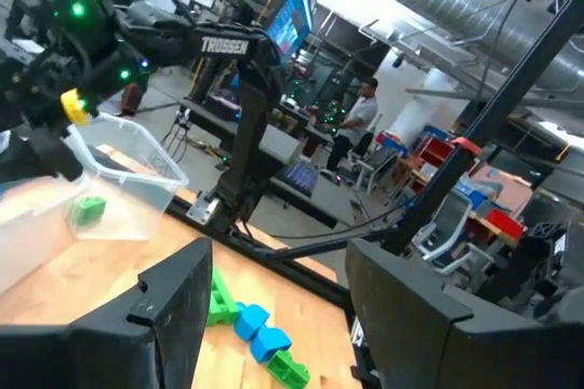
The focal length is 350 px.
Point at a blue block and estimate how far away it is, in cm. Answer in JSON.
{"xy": [270, 340], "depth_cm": 56.9}
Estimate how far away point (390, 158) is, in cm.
481.2
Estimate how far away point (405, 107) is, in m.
5.303
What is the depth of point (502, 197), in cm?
389.1
